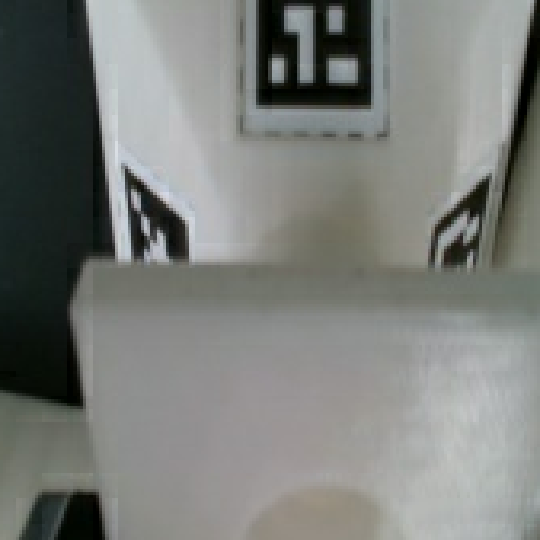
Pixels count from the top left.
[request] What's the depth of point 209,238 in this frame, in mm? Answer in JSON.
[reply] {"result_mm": 94}
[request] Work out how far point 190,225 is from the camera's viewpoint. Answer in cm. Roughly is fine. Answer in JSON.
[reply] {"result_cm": 10}
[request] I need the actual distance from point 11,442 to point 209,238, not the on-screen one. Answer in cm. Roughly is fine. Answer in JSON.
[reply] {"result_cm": 8}
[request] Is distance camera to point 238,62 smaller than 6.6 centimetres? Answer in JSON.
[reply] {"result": false}
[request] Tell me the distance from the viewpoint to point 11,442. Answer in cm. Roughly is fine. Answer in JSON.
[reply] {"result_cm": 13}
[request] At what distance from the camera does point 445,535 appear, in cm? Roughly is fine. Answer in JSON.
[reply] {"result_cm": 6}
